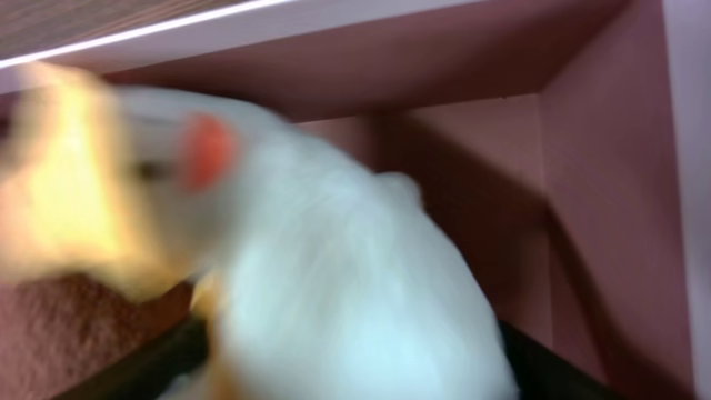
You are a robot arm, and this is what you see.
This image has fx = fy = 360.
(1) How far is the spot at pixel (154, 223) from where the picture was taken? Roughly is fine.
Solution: 0.08 m
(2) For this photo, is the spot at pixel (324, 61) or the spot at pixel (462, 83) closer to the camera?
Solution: the spot at pixel (324, 61)
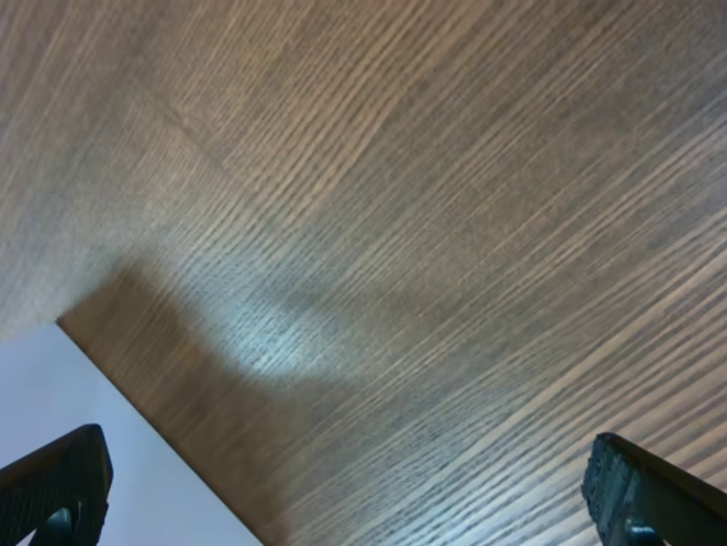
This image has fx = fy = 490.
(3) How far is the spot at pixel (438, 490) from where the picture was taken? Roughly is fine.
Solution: 0.23 m
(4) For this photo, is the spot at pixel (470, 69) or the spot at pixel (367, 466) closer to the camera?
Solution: the spot at pixel (470, 69)
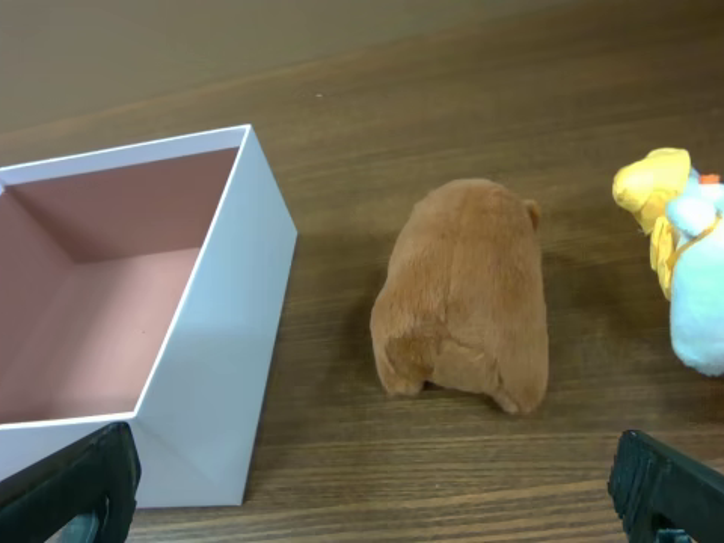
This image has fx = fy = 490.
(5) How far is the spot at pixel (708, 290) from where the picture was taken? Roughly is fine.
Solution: 0.18 m
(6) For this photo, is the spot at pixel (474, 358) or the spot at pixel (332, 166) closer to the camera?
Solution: the spot at pixel (474, 358)
